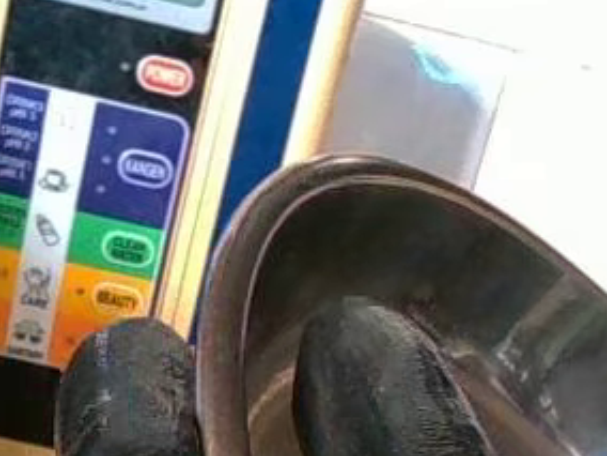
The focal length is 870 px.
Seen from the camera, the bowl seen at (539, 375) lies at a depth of 8.4 inches.
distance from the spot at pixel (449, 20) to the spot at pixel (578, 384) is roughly 12.1 inches
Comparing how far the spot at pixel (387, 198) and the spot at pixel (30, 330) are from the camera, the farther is the spot at pixel (30, 330).
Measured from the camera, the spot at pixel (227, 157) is 12.2 inches away.
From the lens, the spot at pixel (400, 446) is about 2.8 inches away.
